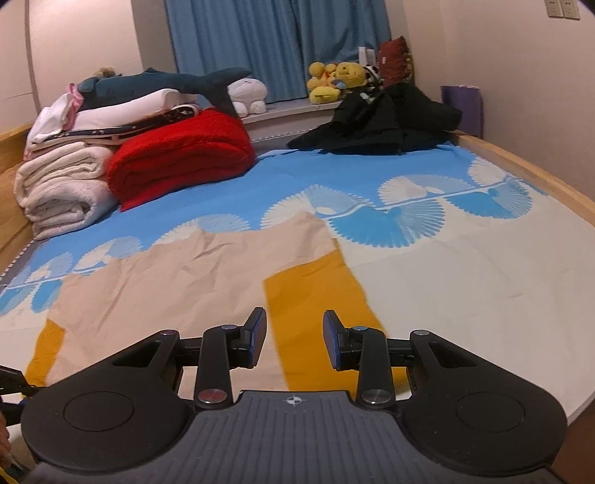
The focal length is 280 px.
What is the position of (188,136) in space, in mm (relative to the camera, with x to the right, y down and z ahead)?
(-368, -382, 844)

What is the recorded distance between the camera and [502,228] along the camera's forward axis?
45.4cm

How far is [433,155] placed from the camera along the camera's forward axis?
846mm

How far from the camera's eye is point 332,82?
1348 millimetres

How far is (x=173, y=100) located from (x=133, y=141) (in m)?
0.224

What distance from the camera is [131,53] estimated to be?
102.7cm

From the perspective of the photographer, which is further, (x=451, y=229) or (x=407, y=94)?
(x=407, y=94)

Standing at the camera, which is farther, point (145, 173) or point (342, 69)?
point (342, 69)

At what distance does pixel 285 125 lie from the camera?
1360mm

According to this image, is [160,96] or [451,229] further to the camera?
[160,96]

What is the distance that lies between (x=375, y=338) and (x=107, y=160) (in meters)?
1.200

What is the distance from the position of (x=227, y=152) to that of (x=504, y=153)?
3.097ft

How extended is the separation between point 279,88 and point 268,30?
0.485 m

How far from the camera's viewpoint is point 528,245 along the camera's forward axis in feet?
1.306

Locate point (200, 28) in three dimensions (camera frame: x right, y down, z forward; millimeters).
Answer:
(-712, -1635, 1494)

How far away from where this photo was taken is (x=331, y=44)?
1.703 metres

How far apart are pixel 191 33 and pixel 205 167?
4.899ft

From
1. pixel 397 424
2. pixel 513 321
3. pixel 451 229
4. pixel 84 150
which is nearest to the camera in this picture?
pixel 397 424

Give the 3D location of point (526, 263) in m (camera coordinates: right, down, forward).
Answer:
(0.397, 0.024, 0.363)

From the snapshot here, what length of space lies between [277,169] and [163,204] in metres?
0.425

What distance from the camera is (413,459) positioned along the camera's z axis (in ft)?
0.121

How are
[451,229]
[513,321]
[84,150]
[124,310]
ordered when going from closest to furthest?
[513,321]
[124,310]
[451,229]
[84,150]

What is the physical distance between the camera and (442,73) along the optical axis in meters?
1.192
